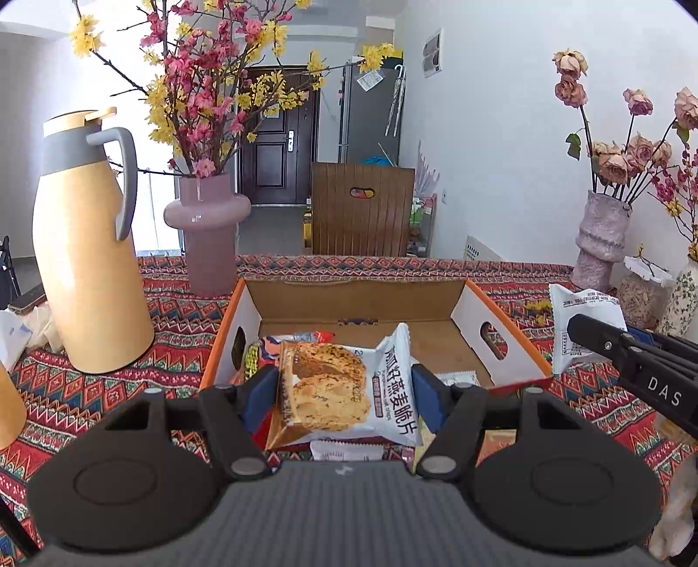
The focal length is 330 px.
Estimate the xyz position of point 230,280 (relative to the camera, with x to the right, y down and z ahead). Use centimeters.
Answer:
(-19.6, -1.8, 53.5)

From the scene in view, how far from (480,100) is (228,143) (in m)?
1.455

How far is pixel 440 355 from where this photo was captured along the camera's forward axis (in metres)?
0.406

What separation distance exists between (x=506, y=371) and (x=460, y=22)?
2.034 metres

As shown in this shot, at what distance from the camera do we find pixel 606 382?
0.342m

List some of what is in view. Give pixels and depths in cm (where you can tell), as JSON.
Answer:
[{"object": "oat crisp packet", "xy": [349, 393], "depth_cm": 13.7}, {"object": "cardboard box", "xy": [362, 301], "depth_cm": 45.4}, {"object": "tabletop", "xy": [545, 279]}]

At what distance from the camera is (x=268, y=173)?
14.530 feet

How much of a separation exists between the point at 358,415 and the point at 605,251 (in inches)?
29.25

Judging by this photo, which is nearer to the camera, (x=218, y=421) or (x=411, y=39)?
(x=218, y=421)

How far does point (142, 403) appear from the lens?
0.079m

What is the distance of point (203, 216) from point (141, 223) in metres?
2.562

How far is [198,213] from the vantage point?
1.466 feet

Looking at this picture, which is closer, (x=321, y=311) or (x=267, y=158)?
(x=321, y=311)

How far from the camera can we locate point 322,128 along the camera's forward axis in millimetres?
4208

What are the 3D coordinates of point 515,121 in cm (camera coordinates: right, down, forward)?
(71.7, -70.8, 109.4)

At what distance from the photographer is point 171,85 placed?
28.5cm

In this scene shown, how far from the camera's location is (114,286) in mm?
304

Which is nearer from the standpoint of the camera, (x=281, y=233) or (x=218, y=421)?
(x=218, y=421)
